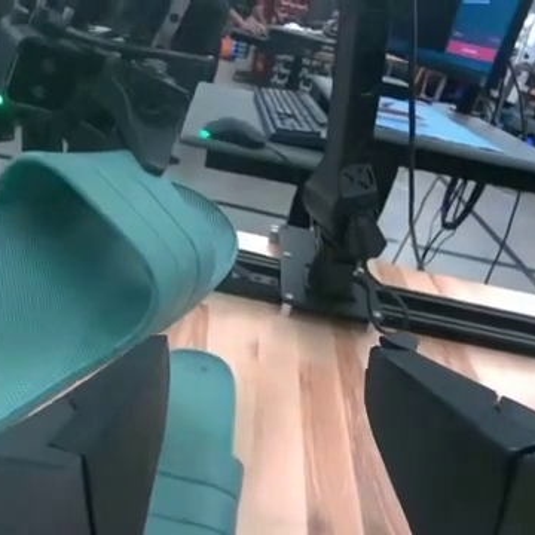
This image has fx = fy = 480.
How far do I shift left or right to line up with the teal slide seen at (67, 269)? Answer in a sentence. To line the gripper up with the teal slide seen at (67, 269), it needs to move 8.2 cm to the left.
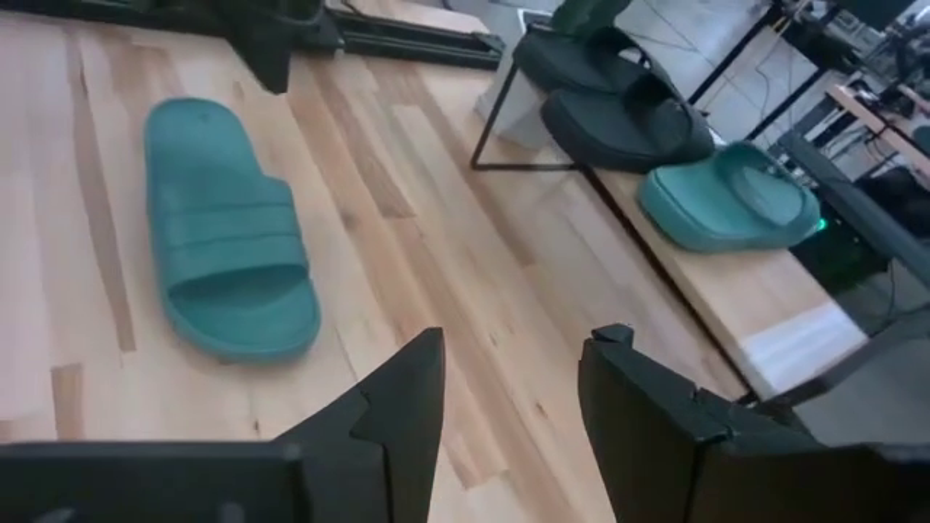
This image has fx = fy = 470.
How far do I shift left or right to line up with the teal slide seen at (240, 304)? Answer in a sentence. To line the gripper up with the teal slide seen at (240, 304), it needs to move 16.9 cm to the left.
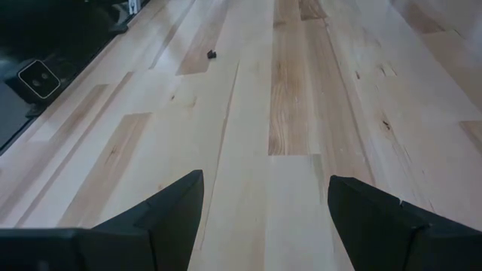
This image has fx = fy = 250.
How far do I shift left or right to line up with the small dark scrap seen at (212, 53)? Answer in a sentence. To line the gripper up with the small dark scrap seen at (212, 53), it needs to move 5.3 cm to the left.
